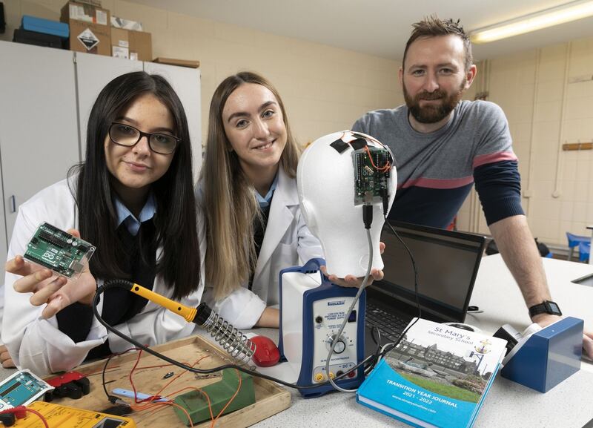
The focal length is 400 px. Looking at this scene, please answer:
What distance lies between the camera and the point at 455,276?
103 centimetres

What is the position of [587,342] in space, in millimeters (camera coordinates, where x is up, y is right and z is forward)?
(-305, 691, 943)

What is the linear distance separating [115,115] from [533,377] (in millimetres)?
1119

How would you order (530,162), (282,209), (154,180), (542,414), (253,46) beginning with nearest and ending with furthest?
1. (542,414)
2. (154,180)
3. (282,209)
4. (253,46)
5. (530,162)

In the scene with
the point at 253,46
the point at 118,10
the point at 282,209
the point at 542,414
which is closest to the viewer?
the point at 542,414

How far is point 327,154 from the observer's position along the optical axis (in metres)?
0.76

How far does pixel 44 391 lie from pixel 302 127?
13.3 ft

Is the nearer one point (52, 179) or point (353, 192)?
point (353, 192)

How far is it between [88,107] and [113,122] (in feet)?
7.14

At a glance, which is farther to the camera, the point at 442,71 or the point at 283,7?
the point at 283,7

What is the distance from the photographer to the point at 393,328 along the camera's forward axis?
1032 mm

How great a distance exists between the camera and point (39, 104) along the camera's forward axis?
268 cm

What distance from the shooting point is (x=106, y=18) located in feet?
9.20

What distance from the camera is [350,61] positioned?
4965 mm

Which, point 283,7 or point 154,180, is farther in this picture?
point 283,7

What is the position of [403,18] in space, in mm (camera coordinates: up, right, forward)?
(1887, 1037, 3842)

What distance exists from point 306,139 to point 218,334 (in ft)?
12.9

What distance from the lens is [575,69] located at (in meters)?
4.47

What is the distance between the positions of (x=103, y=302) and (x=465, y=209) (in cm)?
546

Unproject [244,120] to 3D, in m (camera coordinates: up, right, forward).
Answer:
(0.31, -0.17, 1.31)

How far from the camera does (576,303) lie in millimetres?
1330

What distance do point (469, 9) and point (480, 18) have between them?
27 centimetres

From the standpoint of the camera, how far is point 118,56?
115 inches
